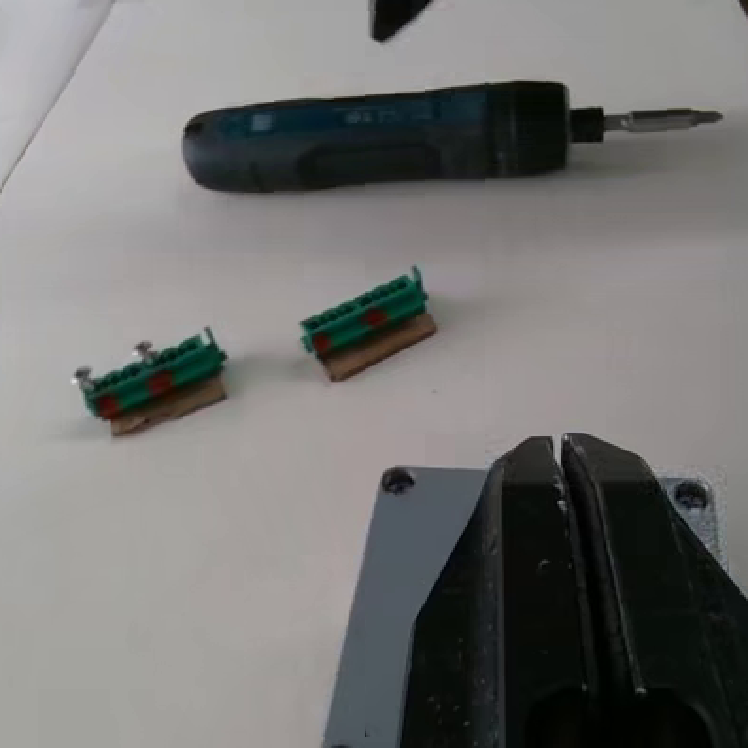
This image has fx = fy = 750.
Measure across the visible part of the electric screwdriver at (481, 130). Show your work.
True size ≈ 24.4 cm
Endpoints: (183, 152), (718, 114)
Size in pixels = √((718 − 183)² + (152 − 114)²) = 536 px
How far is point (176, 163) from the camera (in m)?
0.367
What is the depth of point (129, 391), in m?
0.259
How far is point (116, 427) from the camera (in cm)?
26.3
